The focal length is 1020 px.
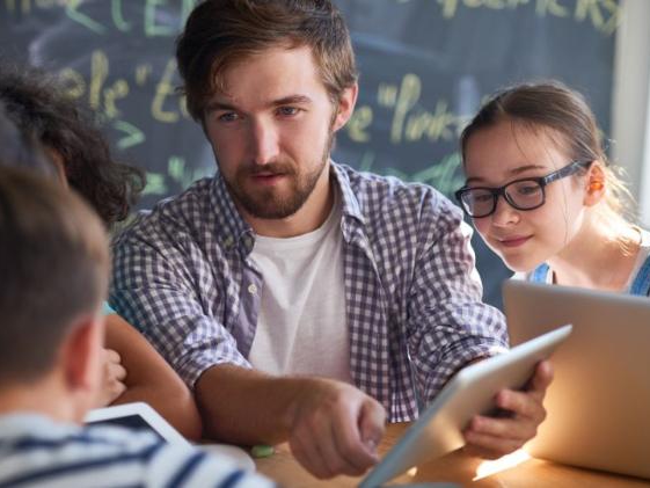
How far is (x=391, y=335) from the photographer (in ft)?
6.09

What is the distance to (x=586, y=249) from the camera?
203 centimetres

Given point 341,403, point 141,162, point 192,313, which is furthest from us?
point 141,162

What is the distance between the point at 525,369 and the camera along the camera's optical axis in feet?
4.07

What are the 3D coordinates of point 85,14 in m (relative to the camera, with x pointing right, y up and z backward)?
(-0.61, 0.58, -2.58)

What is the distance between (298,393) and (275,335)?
1.67ft

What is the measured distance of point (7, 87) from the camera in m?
1.55

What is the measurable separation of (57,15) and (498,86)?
52.5 inches

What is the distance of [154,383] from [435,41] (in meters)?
1.81

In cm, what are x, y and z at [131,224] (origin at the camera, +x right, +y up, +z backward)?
(-35, 4, -185)

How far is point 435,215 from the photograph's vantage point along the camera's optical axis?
1862 mm

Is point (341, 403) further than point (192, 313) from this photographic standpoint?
No

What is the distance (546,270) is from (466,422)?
3.14 ft

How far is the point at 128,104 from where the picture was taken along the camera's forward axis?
8.75 ft

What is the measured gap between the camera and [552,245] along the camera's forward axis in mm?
1967

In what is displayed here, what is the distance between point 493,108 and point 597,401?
0.83 metres

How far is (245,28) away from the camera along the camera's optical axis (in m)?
1.78

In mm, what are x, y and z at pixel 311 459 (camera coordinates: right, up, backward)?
(-17, -264, -1252)

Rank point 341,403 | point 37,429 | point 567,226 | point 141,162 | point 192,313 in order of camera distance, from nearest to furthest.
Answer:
point 37,429 < point 341,403 < point 192,313 < point 567,226 < point 141,162

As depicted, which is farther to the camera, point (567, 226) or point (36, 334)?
point (567, 226)

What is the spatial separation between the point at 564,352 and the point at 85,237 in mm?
723

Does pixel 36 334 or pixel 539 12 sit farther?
pixel 539 12

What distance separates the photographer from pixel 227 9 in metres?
1.82
